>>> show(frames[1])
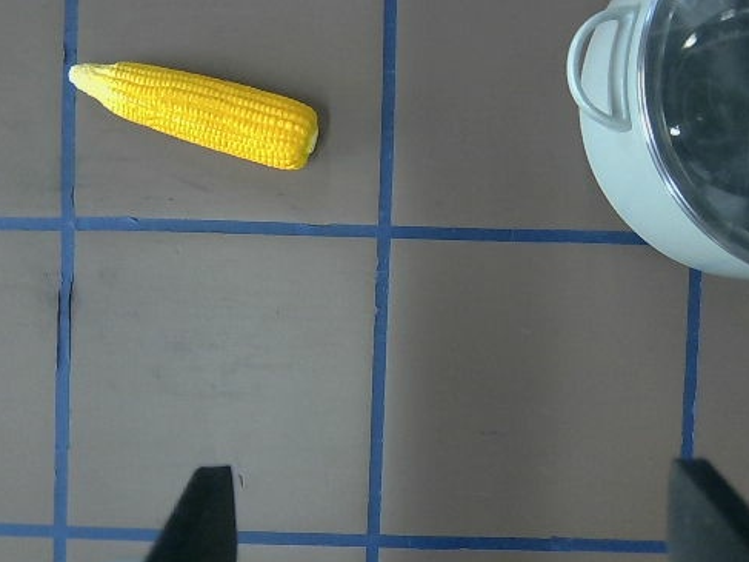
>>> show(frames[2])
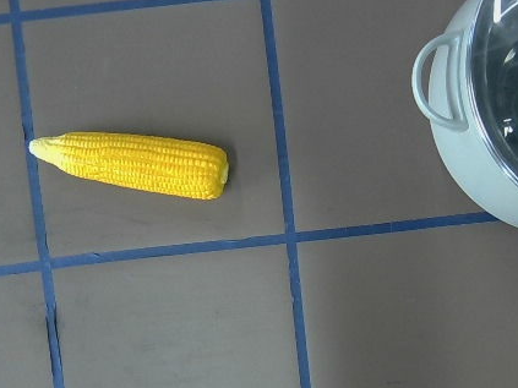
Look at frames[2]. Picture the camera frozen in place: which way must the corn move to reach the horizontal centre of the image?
right
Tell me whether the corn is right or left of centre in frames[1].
left
